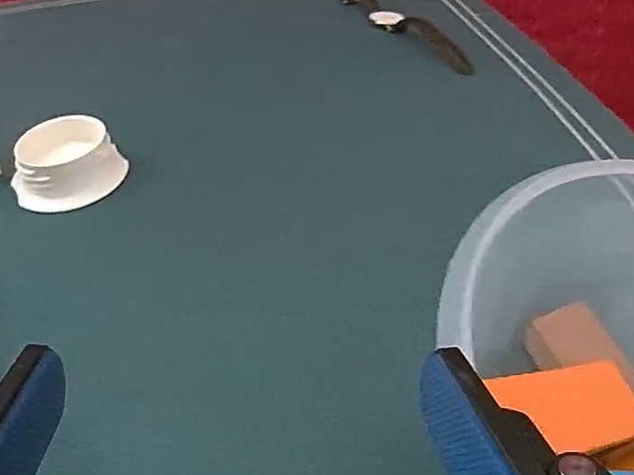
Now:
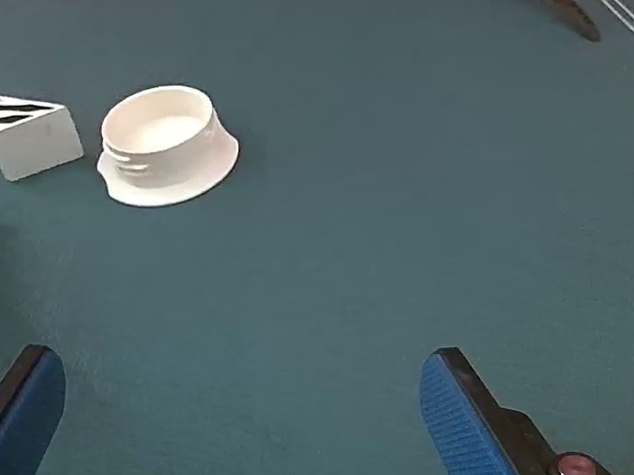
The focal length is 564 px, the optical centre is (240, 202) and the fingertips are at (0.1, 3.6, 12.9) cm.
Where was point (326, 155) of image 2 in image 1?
[203, 173]
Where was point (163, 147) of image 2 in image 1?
[62, 161]
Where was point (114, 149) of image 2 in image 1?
[23, 165]
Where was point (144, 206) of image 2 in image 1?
[46, 212]
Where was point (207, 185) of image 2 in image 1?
[99, 195]
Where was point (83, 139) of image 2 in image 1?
[0, 160]
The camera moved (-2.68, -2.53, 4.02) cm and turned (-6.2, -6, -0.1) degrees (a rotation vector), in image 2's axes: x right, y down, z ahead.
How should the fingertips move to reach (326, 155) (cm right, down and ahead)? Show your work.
Same point in image 1: (203, 173)
Lens distortion: small
Corrected for the turn = (203, 173) rotated by (6.2, 6, 0.1) degrees = (262, 111)
Disparity in x = 262 - 326 = -64 px
Pixels from centre = 262 - 240 = 22 px
Depth = (focal length * move right - pixels from centre * move ahead) / disparity = (564 * (-2.68) - 22 * 4.02) / (-64) = (-1511.52 - 88.44) / (-64) = -1599.96 / (-64) = 25.0 cm
Right of the camera = (x - centre x) * depth / focal length = (326 - 240) * 25.0 / 564 = 3.8 cm
Down from the camera = (y - centre y) * depth / focal length = (155 - 202) * 25.0 / 564 = -2.1 cm
From the fingertips = (right, down, depth) - fingertips = (3.8, -2.1, 25.0) - (0.1, 3.6, 12.9) = (3.7, -5.7, 12.1) cm
Would the fingertips close on that exact spot? no
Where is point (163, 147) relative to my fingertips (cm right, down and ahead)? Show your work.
Same point in image 1: (62, 161)
Lens distortion: small
Corrected for the turn = (62, 161) rotated by (6.2, 6, 0.1) degrees = (123, 101)
Disparity in y = 101 - 147 = -46 px
Pixels from centre = 101 - 202 = -101 px
Depth = (focal length * move down - pixels from centre * move ahead) / disparity = (564 * (-2.53) - (-101) * 4.02) / (-46) = (-1426.92 - (-406.02)) / (-46) = -1020.9 / (-46) = 22.2 cm
Right of the camera = (x - centre x) * depth / focal length = (163 - 240) * 22.2 / 564 = -3.0 cm
Down from the camera = (y - centre y) * depth / focal length = (147 - 202) * 22.2 / 564 = -2.2 cm
From the fingertips = (right, down, depth) - fingertips = (-3.0, -2.2, 22.2) - (0.1, 3.6, 12.9) = (-3.1, -5.8, 9.3) cm
Would the fingertips close on that exact spot? no
